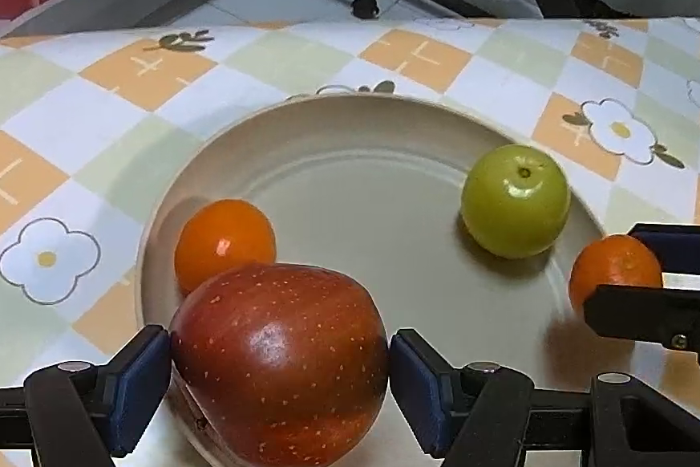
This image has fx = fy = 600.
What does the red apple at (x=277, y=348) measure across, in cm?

4.9

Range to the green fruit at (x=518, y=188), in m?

0.230

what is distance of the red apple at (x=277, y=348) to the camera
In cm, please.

13.1

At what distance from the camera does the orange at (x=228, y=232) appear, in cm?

21.1

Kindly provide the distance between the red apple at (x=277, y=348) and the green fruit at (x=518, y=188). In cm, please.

14.4

